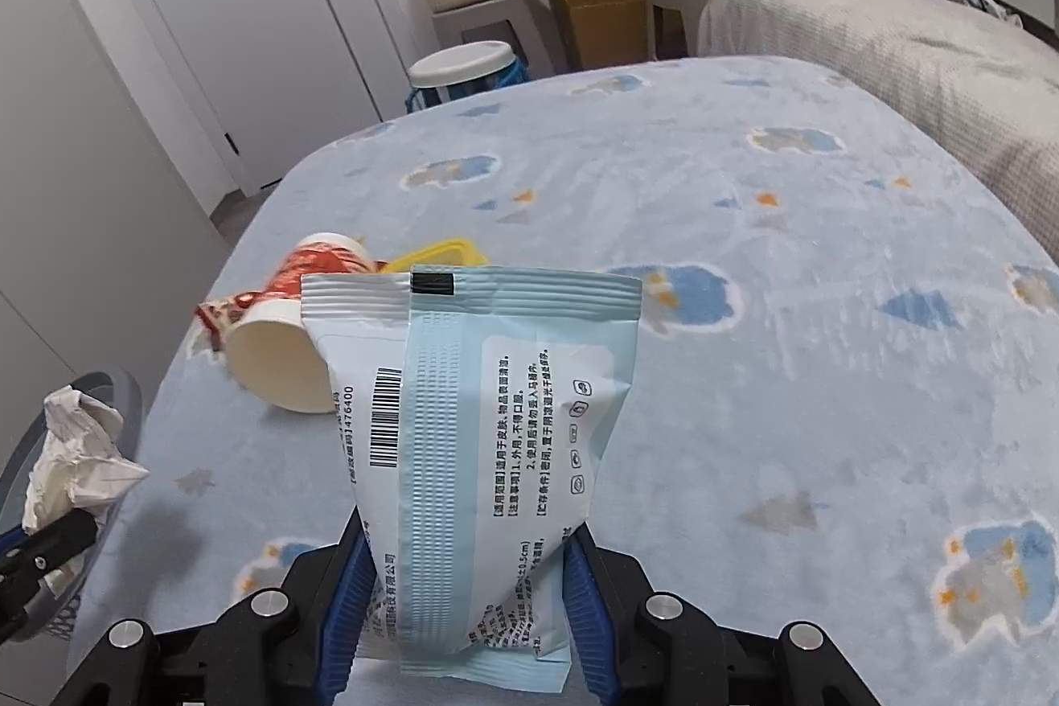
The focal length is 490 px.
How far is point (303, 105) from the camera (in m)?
1.631
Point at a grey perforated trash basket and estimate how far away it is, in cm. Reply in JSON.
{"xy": [93, 383], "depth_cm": 37.7}
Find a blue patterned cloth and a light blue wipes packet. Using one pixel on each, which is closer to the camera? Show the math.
Blue patterned cloth: at (861, 434), depth ≈ 15.7 cm
Light blue wipes packet: at (517, 362), depth ≈ 9.8 cm
Compare the depths: 9.8 < 15.7
Closer: light blue wipes packet
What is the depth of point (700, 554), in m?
0.156
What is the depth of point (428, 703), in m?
0.151
